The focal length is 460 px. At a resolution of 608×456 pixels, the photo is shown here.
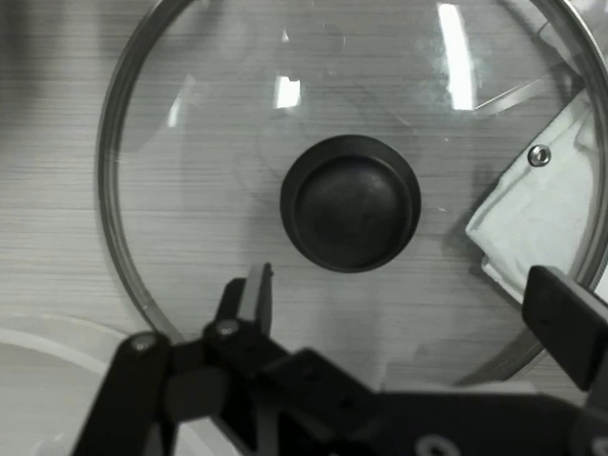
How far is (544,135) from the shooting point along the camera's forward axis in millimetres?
218

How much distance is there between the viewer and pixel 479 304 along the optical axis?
0.242m

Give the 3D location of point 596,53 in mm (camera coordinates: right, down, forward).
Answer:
(127, -76, 201)

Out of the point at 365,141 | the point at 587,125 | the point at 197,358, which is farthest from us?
the point at 587,125

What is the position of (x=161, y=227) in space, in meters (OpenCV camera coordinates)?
(-0.074, 0.000, 0.243)

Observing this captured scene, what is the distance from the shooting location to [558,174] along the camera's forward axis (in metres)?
0.217

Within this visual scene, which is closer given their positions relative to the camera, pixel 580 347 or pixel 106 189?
pixel 580 347

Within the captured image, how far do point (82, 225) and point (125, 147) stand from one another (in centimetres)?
4.8

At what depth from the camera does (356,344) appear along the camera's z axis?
0.251m

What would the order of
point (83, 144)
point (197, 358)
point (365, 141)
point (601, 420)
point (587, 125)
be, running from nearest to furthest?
point (601, 420)
point (197, 358)
point (365, 141)
point (587, 125)
point (83, 144)

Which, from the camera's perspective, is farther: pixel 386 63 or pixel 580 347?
pixel 386 63

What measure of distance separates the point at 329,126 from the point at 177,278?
113 millimetres

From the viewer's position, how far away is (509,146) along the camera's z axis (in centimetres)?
22.4

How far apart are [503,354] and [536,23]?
0.165 metres

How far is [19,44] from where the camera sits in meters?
0.228

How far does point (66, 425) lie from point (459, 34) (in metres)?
0.297

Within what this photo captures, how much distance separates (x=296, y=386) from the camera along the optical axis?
0.088 m

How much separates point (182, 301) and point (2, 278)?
98mm

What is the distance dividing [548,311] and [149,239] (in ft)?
0.617

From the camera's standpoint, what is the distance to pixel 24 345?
23.7 centimetres

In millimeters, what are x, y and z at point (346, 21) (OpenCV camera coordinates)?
(20, -97, 218)

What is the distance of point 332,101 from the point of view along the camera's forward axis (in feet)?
0.740

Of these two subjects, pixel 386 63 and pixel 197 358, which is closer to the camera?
pixel 197 358
